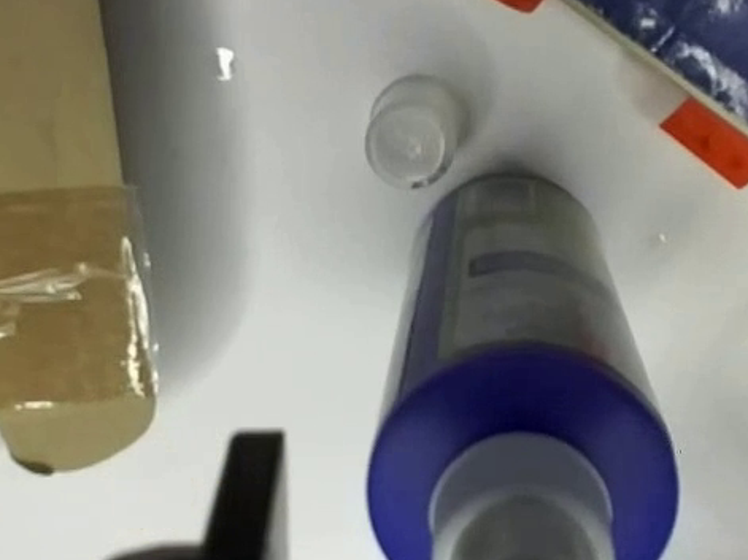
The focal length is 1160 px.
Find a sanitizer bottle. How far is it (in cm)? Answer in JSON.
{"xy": [520, 462], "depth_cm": 17.4}
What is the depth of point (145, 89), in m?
0.31
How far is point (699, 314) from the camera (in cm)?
31.8
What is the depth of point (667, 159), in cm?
30.4
